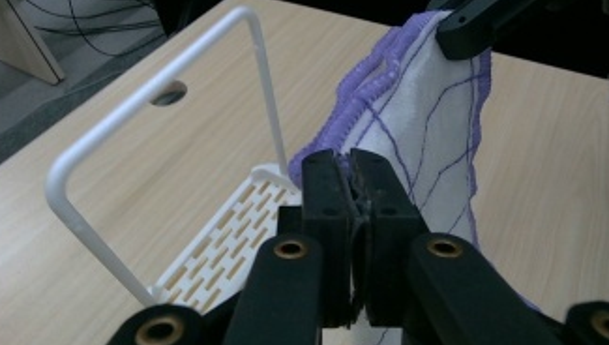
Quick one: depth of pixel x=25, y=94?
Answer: 158 centimetres.
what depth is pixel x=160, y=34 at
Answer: 178 centimetres.
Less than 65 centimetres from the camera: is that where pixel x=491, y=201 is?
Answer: Yes.
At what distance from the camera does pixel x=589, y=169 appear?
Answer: 38 centimetres.
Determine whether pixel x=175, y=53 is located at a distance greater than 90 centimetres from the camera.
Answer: No.
